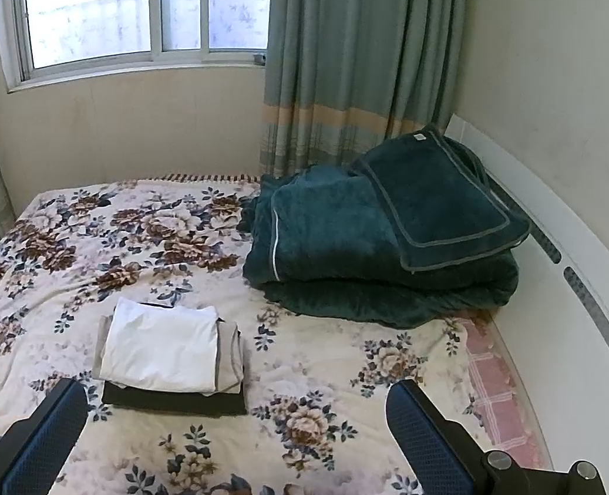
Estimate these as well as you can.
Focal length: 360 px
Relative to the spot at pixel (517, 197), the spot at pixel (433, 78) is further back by 34.9 cm.
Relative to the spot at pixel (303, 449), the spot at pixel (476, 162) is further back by 53.2 cm.
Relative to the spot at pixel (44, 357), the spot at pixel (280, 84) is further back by 67.9 cm.
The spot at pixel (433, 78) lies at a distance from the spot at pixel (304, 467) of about 154.5 cm.
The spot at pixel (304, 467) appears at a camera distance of 62.3 cm.
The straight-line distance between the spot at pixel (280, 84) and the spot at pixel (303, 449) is 130.2 cm.
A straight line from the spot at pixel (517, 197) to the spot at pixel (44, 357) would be 149.7 cm long.
